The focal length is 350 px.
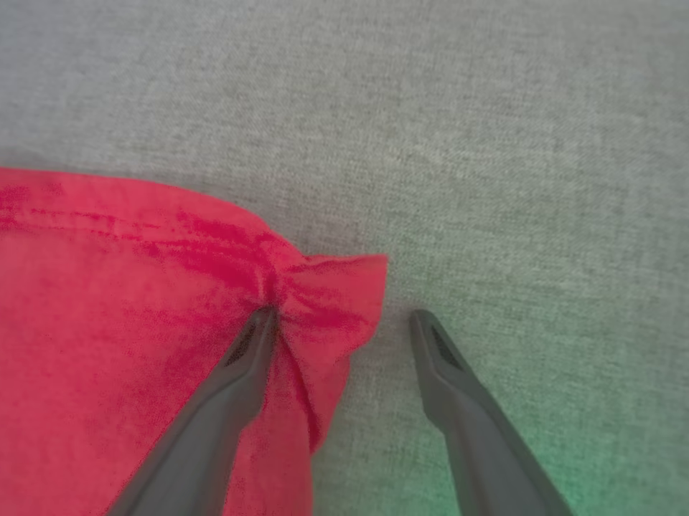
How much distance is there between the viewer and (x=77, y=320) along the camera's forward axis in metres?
0.10

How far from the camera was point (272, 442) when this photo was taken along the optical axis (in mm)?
95

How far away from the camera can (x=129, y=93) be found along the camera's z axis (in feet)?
0.40

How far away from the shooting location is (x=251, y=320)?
94 mm

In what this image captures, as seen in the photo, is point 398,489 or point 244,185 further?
point 244,185

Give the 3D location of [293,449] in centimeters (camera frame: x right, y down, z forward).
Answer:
(-1.4, 5.1, 9.4)

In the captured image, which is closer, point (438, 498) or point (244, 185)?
point (438, 498)

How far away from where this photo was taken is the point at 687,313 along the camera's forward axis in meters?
0.09

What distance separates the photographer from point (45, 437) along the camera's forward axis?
3.87 inches

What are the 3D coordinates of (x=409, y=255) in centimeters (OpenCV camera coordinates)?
(1.8, -0.1, 10.1)

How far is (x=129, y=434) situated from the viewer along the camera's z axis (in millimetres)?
99

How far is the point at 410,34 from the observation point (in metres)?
0.12

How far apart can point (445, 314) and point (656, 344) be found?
52mm

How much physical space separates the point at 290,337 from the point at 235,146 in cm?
6.3

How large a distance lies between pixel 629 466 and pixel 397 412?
0.06 meters

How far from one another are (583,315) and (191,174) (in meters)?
0.12

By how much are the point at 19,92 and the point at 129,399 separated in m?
0.12

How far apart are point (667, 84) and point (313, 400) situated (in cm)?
13.8

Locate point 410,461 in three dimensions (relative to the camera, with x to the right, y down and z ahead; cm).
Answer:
(1.7, 5.2, 9.1)

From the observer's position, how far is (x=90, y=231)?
0.361 ft
